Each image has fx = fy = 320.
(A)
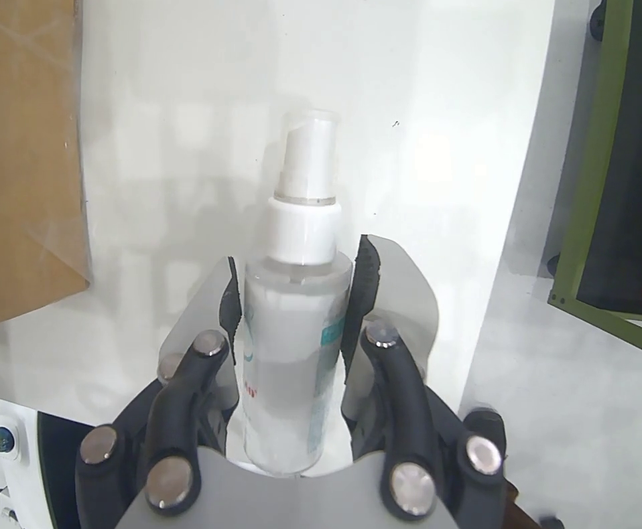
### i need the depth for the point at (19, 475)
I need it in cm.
51.9 cm

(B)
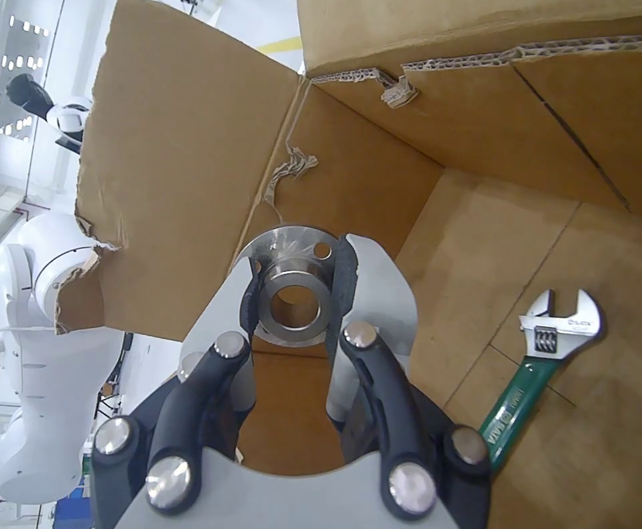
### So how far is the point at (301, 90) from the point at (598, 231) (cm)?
20.1 cm

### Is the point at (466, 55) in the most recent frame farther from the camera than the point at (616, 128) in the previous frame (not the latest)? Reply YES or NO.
NO

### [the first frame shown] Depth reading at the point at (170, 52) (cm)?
18.9 cm

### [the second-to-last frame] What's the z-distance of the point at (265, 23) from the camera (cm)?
18.2 cm

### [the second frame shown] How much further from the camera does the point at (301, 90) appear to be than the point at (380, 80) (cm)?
5.8 cm

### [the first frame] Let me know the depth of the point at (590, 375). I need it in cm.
79.9 cm

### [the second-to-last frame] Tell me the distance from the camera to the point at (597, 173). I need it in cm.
56.5 cm

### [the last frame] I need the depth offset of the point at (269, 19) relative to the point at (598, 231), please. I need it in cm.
280.6 cm

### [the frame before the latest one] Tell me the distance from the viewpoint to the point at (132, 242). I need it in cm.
22.0 cm

